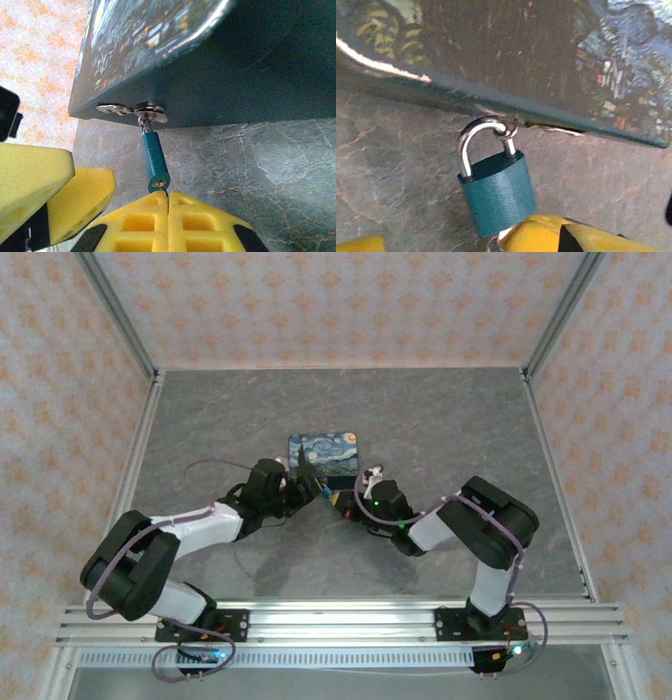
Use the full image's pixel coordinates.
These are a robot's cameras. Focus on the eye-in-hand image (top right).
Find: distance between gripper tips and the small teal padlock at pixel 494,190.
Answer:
around 0.033 m
